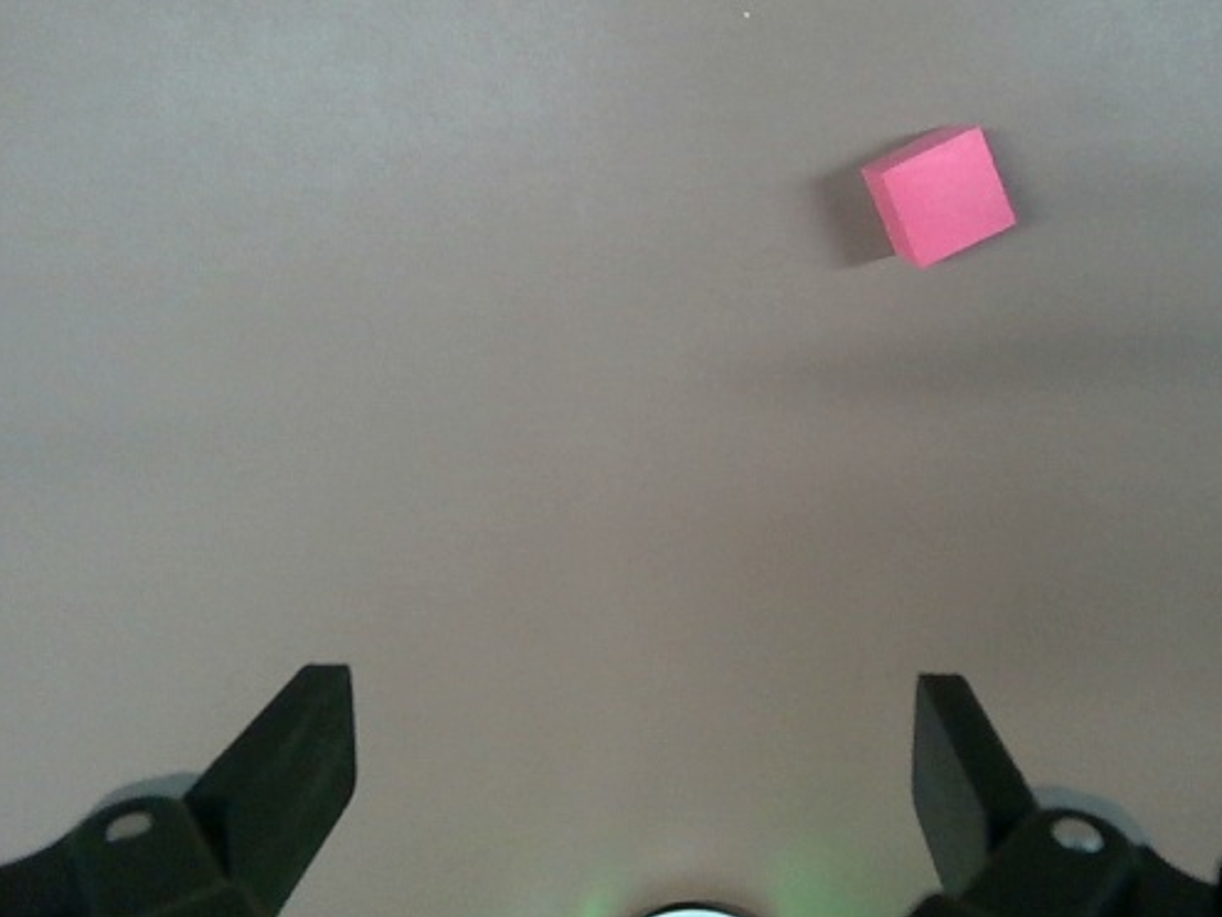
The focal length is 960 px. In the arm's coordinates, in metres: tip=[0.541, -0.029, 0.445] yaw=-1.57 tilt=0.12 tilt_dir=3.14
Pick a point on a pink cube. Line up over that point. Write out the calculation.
Pink cube: at (942, 200)
Going straight down, the gripper lands at: (679, 316)
Error right in the image ≈ 0.148 m
Error up in the image ≈ 0.072 m
Image right, in the arm's axes = (cos(yaw), sin(yaw)) = (cos(-1.57), sin(-1.57)) = (0.001, -1.000)
Image up, in the arm's axes = (-sin(yaw), cos(yaw)) = (1.000, 0.001)
Move = error right × image right + error up × image up = 0.148 × (0.001, -1.000) + 0.072 × (1.000, 0.001) = (0.072, -0.148) m
Goal = tip + move = (0.541, -0.029) + (0.072, -0.148) = (0.613, -0.177) m
Distance to move = √(0.072² + (-0.148)²) = 0.165 m
Lined up before moving (within 0.02 m)? 0.165 ≥ 0.02, so no
